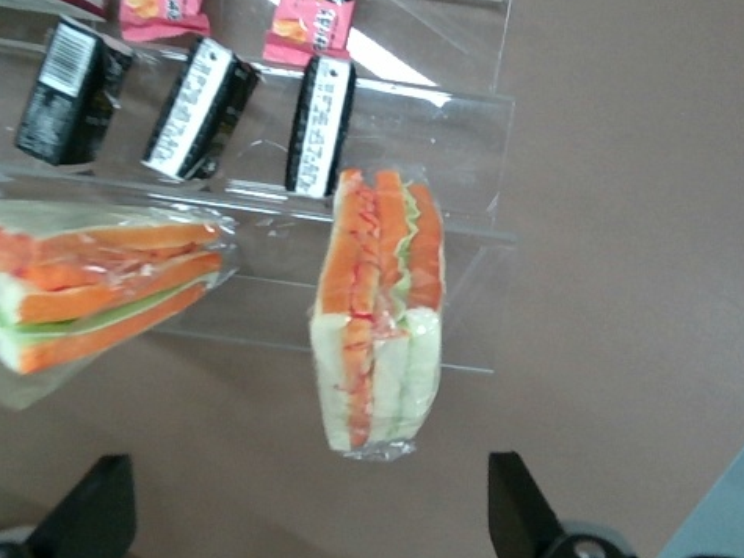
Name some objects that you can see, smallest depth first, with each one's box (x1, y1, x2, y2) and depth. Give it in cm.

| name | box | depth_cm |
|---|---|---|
| wrapped sandwich | [310, 169, 445, 459] | 22.3 |
| black small package | [16, 17, 133, 166] | 31.3 |
| black small package | [143, 38, 258, 180] | 31.4 |
| black small package | [285, 56, 357, 197] | 31.5 |

